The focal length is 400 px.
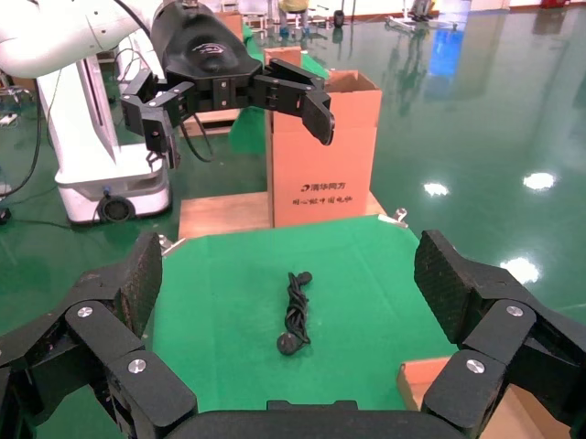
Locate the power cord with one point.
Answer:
(295, 312)

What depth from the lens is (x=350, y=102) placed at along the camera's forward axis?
56.49 inches

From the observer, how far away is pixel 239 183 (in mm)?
2301

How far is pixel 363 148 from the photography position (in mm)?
1550

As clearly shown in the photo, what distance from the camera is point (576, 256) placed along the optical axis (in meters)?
1.859

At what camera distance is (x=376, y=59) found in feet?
15.502

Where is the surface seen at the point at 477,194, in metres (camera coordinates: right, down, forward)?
(1.033, -0.141, 2.320)

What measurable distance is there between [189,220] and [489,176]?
179.3cm

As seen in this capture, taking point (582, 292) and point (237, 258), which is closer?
point (237, 258)

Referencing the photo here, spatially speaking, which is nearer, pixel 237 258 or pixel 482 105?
pixel 237 258

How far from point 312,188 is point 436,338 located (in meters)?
0.975

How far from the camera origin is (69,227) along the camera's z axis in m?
2.032

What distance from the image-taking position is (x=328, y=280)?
0.824 m

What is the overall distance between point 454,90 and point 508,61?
126.8 centimetres

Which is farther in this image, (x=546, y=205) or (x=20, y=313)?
(x=546, y=205)

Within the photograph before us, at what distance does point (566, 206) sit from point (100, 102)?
8.097 ft

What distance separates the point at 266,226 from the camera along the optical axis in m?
1.923

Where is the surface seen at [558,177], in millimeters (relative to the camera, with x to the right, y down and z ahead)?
(1566, -246, 2469)
